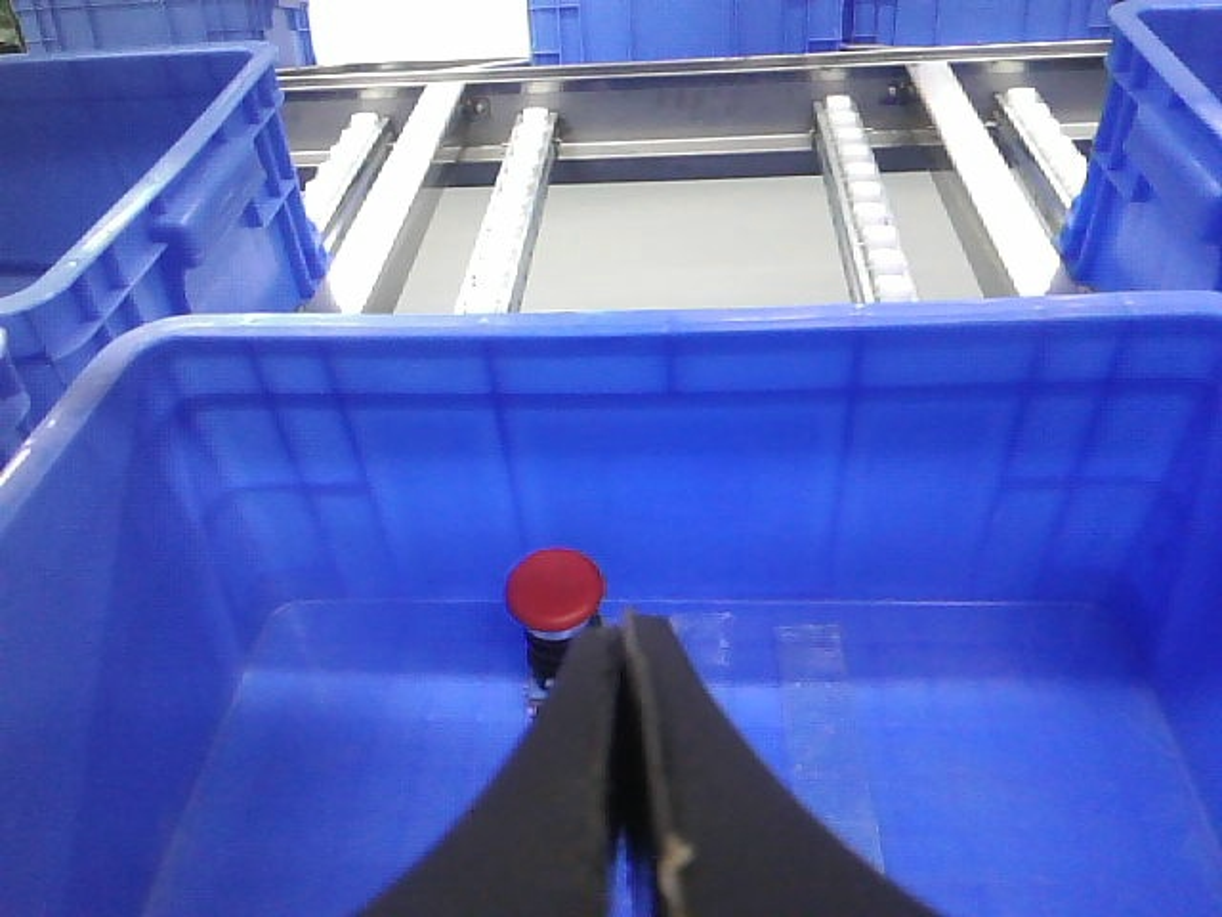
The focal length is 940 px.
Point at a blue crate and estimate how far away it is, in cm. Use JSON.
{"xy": [613, 37], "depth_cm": 133.9}
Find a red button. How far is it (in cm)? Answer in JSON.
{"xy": [558, 587], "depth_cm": 36.8}
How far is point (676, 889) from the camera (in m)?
0.065
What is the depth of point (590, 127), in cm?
100.6
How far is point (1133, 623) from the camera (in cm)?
41.5
